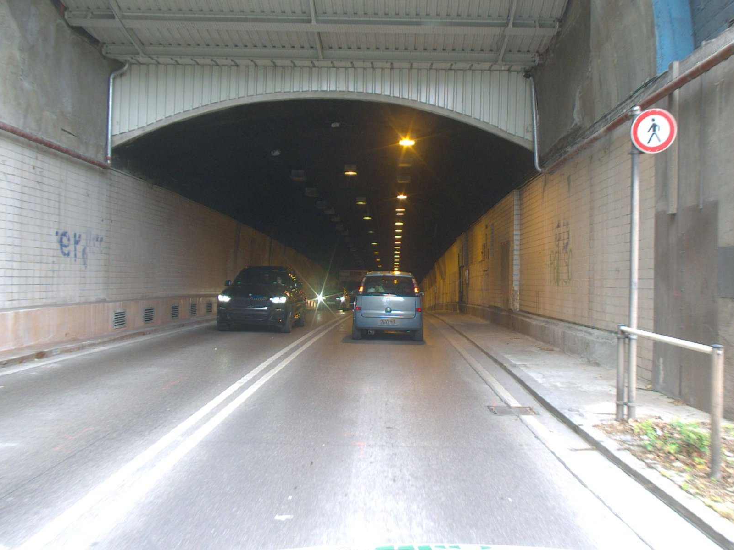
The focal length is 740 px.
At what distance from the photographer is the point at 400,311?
16.5m

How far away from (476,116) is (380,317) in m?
4.85

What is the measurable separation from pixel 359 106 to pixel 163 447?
12.1 meters

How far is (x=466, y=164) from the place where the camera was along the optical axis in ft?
72.3

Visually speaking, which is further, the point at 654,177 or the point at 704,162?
the point at 654,177

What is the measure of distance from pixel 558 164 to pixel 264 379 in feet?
25.6

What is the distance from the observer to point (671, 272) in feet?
30.0

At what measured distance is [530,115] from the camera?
1666 centimetres

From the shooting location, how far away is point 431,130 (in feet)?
61.1

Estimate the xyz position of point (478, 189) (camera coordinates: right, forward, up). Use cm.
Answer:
(380, 2501, 277)

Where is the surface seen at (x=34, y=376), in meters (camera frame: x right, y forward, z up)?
(-4.61, 10.47, -1.33)

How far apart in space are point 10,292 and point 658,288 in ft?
34.3

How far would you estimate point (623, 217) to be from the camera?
36.3ft

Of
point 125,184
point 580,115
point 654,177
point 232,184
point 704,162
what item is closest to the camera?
point 704,162

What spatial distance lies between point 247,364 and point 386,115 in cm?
826

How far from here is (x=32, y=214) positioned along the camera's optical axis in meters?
13.7

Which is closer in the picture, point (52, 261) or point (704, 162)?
point (704, 162)

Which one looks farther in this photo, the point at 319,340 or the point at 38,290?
the point at 319,340

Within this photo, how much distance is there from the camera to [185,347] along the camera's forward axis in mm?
14710

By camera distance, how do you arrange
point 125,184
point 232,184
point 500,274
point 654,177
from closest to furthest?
1. point 654,177
2. point 125,184
3. point 500,274
4. point 232,184

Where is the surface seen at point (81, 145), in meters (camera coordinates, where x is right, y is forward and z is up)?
(-5.96, 15.70, 2.57)

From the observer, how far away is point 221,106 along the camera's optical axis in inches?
667

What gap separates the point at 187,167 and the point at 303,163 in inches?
221
